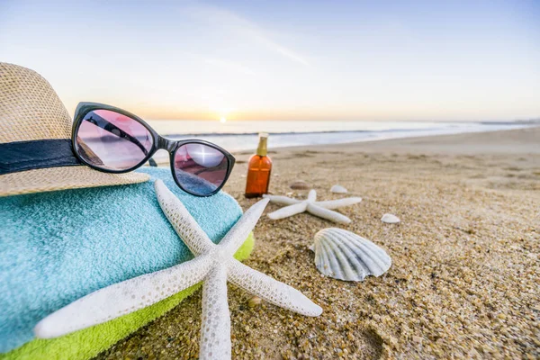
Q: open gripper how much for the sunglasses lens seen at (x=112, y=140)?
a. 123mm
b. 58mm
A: b. 58mm
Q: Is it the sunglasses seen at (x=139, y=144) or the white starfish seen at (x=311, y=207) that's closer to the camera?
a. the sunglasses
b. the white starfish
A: a. the sunglasses
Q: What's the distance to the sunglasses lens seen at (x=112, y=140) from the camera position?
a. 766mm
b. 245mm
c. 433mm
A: b. 245mm
